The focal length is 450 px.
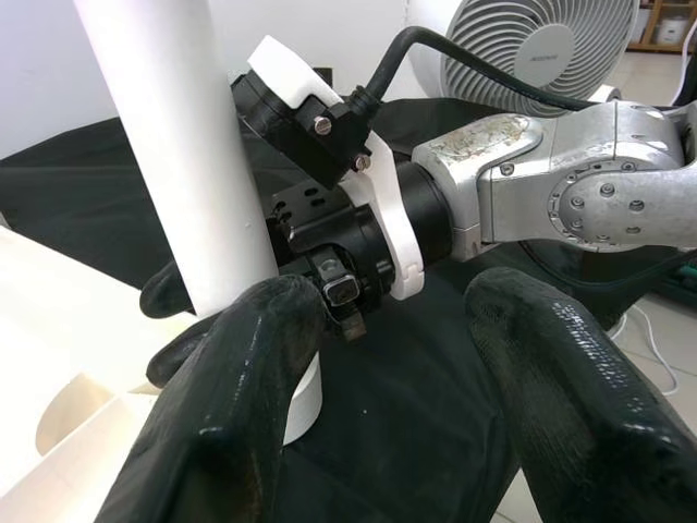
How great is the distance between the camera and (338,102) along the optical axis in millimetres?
160

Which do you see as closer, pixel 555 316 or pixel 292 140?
pixel 555 316

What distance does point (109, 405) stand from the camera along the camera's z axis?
0.637 feet

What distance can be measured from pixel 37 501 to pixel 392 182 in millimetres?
186

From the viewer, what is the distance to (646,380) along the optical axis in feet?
0.202

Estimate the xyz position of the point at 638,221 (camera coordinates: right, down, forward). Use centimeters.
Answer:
(12.1, -1.7, 18.5)

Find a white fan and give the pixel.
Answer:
[545, 45]

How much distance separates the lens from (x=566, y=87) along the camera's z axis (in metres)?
0.507

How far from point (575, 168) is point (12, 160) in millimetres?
557

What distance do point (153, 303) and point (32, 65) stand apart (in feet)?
1.410

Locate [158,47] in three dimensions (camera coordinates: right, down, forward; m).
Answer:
(-0.059, -0.065, 0.134)

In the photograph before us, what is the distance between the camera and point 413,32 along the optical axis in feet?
0.616

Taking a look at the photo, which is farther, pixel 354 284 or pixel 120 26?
pixel 354 284

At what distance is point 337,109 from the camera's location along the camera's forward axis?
16.0 centimetres

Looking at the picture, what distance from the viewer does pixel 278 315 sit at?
0.079m

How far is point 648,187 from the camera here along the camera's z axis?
178 mm

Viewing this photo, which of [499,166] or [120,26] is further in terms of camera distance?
[499,166]

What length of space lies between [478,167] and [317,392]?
0.135m
